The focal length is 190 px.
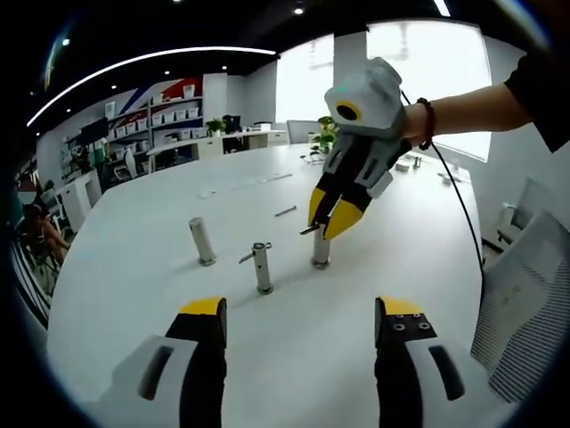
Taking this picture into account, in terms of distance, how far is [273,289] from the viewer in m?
0.20

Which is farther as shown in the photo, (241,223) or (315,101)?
(315,101)

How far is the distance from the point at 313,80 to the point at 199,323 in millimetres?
3984

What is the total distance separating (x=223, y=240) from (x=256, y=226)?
0.212ft

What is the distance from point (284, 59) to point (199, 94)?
2558 millimetres

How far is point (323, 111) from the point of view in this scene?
10.019ft

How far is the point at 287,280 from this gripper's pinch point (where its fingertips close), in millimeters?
105

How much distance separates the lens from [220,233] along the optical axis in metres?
0.30

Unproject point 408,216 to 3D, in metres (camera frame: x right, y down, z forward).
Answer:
(0.244, -0.003, 0.366)

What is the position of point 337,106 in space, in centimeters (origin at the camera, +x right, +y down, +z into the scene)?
(3.9, -11.0, 16.2)

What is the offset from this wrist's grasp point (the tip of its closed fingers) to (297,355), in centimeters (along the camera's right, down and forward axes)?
(-0.3, 6.3, 1.9)

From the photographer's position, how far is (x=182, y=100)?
3.57 m

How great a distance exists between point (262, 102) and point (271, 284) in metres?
5.25

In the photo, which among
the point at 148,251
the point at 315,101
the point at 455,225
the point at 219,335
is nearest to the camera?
the point at 219,335

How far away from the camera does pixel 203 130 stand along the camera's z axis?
413.2 centimetres

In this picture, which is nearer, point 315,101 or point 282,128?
point 315,101

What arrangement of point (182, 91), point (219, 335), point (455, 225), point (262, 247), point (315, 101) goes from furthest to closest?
point (182, 91) > point (315, 101) > point (455, 225) > point (262, 247) > point (219, 335)

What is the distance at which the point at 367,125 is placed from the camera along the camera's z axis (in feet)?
0.54

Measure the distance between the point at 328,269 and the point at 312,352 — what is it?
0.374 feet

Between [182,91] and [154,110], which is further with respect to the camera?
[182,91]

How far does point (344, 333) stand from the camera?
15.4cm

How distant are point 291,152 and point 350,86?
905 mm

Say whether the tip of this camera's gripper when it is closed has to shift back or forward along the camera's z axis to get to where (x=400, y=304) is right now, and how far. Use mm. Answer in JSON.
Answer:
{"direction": "back", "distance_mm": 25}

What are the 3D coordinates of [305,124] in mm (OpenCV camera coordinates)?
(84, -933, 1736)

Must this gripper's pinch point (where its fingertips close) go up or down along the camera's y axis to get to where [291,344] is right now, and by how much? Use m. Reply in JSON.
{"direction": "down", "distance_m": 0.058}

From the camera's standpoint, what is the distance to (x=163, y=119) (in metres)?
3.48

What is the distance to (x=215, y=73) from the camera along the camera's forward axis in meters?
3.87
